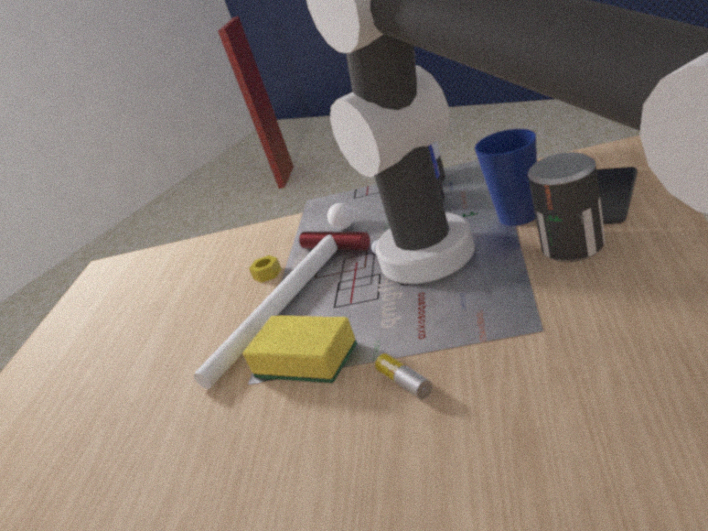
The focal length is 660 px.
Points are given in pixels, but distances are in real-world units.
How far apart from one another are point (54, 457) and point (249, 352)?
0.252 m

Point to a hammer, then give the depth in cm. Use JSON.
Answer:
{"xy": [280, 298], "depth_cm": 86.0}

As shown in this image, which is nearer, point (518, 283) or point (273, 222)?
point (518, 283)

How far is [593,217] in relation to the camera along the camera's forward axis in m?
0.745

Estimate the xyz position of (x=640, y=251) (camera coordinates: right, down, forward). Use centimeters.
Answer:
(32.7, -1.6, 75.2)

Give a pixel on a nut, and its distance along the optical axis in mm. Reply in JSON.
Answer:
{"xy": [265, 268], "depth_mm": 945}

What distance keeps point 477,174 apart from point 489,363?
0.454 meters

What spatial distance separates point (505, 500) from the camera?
0.527 meters

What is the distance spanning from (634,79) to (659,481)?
29.8 centimetres

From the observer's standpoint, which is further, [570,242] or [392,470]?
[570,242]

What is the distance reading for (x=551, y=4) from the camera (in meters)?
0.485

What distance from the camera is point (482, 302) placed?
757 mm

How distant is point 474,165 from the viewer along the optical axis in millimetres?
1080

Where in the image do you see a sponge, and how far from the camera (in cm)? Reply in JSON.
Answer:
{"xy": [301, 348], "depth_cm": 71.8}

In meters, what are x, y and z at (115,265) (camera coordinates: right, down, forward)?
(-0.420, -0.001, 1.170)

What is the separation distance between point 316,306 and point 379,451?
282mm

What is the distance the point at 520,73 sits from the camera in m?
0.511

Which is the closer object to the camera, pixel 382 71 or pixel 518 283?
pixel 382 71

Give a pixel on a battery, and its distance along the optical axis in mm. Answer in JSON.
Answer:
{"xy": [403, 376], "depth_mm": 660}

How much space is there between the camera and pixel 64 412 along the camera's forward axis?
32.33 inches

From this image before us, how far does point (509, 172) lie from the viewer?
82.9 cm
